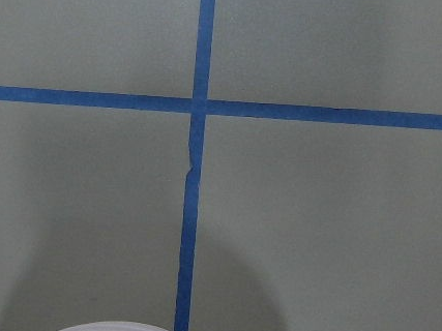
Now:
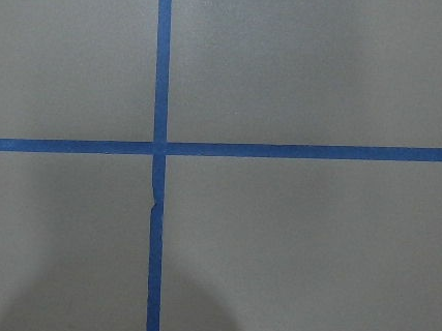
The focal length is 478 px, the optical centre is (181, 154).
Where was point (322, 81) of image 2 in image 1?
[391, 36]
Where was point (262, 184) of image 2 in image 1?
[314, 152]
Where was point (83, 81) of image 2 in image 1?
[114, 25]
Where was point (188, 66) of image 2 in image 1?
[237, 13]
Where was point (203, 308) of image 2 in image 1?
[240, 286]
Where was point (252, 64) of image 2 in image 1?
[310, 13]
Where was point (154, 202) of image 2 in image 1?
[191, 166]
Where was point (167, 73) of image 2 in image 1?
[211, 20]
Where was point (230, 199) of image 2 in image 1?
[276, 167]
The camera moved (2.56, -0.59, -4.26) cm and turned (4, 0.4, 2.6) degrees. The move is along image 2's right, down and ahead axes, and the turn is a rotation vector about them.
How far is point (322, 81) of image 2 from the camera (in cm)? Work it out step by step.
In image 1: (391, 36)
Lens distortion: small
Without the rotation = (391, 36) rotated by (-4, -0.4, -2.6) degrees = (379, 62)
Parallax in x = 379 − 322 = 57 px
Pixels from centre = 379 − 181 = 198 px
Depth = (focal length × move right − pixels from centre × move ahead) ÷ parallax = (478 × 2.56 − 198 × (-4.26)) ÷ 57 = (1223.68 − (-843.48)) ÷ 57 = 2067.16 ÷ 57 = 36.3 cm
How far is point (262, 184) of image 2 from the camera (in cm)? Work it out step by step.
In image 1: (314, 152)
Lens distortion: small
Without the rotation = (314, 152) rotated by (-4, -0.4, -2.6) degrees = (311, 179)
Parallax in x = 311 − 262 = 49 px
Pixels from centre = 311 − 181 = 130 px
Depth = (focal length × move right − pixels from centre × move ahead) ÷ parallax = (478 × 2.56 − 130 × (-4.26)) ÷ 49 = (1223.68 − (-553.8)) ÷ 49 = 1777.48 ÷ 49 = 36.3 cm
